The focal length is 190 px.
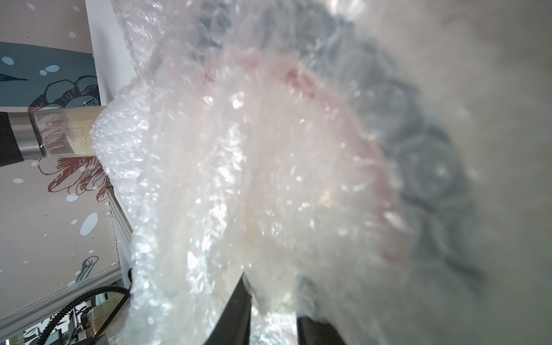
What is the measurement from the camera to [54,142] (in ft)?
0.76

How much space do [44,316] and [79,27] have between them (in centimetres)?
62.4

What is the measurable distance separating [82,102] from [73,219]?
261 millimetres

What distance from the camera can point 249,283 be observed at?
0.08 m

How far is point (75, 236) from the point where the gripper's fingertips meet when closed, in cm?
60.8

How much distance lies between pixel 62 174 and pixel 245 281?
511mm

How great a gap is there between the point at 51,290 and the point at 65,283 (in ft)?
0.08

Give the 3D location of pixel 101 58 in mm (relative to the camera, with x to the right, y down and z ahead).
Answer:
(-232, -142, 261)

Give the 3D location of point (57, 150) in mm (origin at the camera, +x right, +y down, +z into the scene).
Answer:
(-267, -23, 239)

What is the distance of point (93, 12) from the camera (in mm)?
239

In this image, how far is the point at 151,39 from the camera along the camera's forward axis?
0.422ft

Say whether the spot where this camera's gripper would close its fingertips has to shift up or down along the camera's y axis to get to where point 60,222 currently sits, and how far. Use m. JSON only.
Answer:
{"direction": "down", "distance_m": 0.055}

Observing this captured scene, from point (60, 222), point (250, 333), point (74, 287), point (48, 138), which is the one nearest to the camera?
point (250, 333)

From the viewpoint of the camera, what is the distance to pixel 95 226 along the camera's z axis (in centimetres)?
48.4

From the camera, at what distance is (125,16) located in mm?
151

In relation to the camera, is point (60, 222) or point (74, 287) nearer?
point (60, 222)

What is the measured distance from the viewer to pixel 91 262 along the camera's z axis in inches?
20.76

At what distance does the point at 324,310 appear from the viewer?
0.07m

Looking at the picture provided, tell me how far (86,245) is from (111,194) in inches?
7.12

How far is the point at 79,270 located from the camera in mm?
514

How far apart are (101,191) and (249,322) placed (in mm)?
542

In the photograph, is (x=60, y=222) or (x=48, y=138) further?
(x=60, y=222)

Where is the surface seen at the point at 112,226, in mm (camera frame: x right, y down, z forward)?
(-432, 139, 518)

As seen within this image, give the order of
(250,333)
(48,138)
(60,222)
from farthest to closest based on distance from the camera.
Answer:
1. (60,222)
2. (48,138)
3. (250,333)

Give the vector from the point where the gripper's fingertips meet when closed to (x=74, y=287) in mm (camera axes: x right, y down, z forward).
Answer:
(-544, 246, 431)
